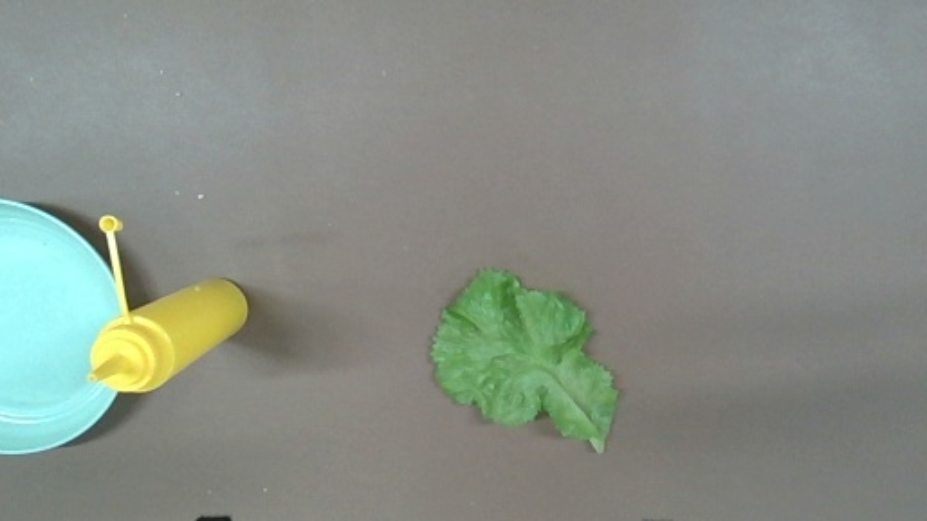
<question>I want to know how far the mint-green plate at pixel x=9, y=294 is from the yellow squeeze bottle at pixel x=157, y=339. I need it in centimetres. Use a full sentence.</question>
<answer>From the mint-green plate at pixel x=9, y=294 to the yellow squeeze bottle at pixel x=157, y=339 it is 22.2 cm.</answer>
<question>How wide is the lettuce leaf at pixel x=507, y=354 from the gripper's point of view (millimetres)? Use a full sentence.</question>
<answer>The lettuce leaf at pixel x=507, y=354 is roughly 143 mm across.</answer>
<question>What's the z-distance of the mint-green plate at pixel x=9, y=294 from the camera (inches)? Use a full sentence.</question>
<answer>Relative to the camera, the mint-green plate at pixel x=9, y=294 sits at a depth of 21.1 in.</answer>
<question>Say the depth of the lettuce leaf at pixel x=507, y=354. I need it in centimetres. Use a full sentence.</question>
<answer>The distance from the camera to the lettuce leaf at pixel x=507, y=354 is 54.1 cm.</answer>
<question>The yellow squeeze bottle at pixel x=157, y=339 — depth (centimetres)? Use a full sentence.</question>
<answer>The yellow squeeze bottle at pixel x=157, y=339 sits 40.6 cm from the camera.</answer>
